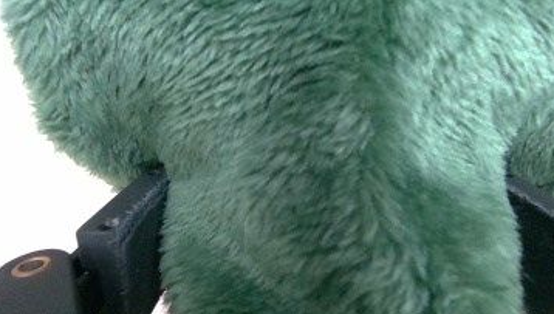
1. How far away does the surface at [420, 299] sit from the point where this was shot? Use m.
Its depth is about 0.059 m.
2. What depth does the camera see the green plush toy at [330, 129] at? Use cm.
I'd estimate 6.5 cm.
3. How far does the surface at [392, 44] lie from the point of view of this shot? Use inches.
Depth: 2.5 in.
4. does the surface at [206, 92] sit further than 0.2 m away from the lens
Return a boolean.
false
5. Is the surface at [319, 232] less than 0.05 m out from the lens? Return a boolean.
false
